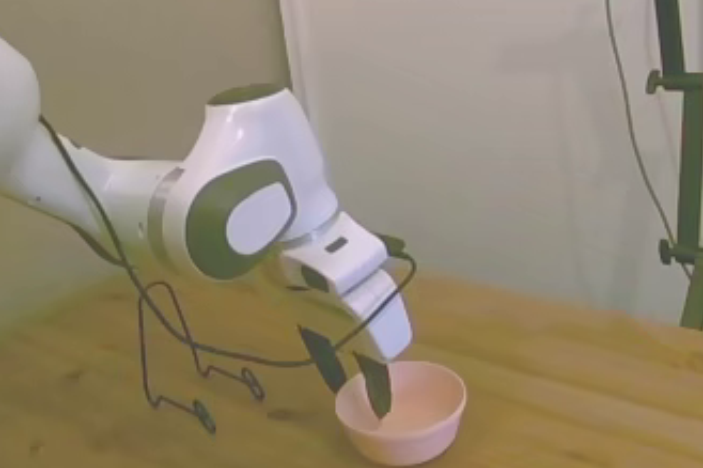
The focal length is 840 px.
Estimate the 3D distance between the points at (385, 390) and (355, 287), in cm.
14.2
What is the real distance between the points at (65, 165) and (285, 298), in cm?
26.6
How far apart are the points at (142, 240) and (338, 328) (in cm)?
20.4
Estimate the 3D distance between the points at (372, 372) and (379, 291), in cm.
10.5
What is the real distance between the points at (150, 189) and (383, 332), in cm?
23.2
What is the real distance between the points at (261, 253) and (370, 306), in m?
0.114
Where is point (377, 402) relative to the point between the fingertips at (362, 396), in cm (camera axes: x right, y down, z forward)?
1.4, -0.8, -4.7
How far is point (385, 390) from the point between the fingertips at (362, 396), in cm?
5.6
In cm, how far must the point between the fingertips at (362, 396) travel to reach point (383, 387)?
5.9
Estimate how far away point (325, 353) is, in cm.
85.8
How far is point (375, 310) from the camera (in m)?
0.716
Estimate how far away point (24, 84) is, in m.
0.521
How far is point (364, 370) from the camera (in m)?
0.789
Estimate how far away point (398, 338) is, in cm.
73.1
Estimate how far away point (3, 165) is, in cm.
52.3
